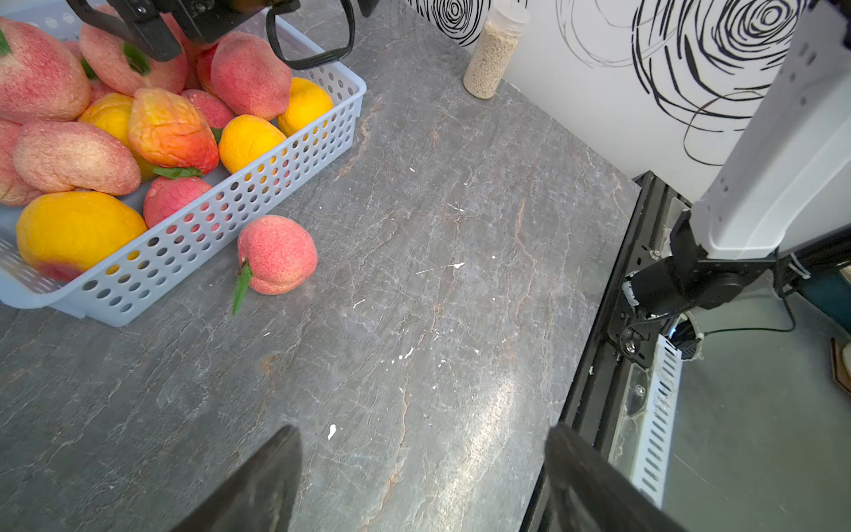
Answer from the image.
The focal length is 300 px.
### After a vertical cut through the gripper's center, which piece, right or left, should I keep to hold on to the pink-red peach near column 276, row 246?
left

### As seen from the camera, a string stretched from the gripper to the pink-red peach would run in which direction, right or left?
left

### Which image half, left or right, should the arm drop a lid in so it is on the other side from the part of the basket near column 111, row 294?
right

